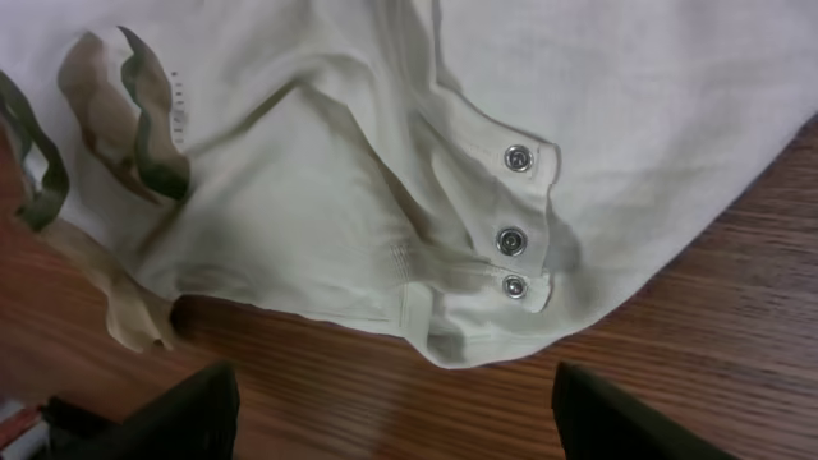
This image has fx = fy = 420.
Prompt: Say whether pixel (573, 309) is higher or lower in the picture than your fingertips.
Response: Higher.

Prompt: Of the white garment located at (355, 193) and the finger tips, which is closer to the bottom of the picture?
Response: The finger tips.

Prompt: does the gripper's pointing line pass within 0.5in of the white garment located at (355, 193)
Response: No.

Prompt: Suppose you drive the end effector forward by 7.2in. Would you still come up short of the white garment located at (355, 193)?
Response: No.

